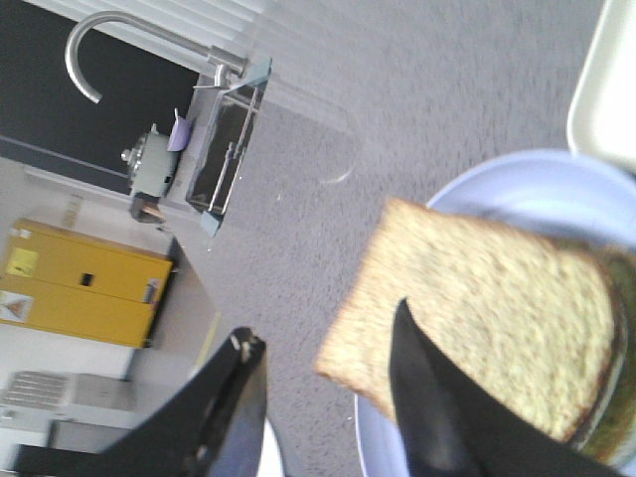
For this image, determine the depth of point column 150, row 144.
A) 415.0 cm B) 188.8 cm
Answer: B)
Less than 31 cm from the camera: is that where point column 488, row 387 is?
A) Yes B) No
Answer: A)
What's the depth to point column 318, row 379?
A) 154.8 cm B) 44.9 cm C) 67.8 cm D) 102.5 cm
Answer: B)
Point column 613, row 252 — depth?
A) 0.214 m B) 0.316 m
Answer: A)
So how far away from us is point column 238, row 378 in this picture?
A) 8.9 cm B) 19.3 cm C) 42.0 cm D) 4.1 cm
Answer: A)
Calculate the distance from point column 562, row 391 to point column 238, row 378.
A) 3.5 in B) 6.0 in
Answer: B)
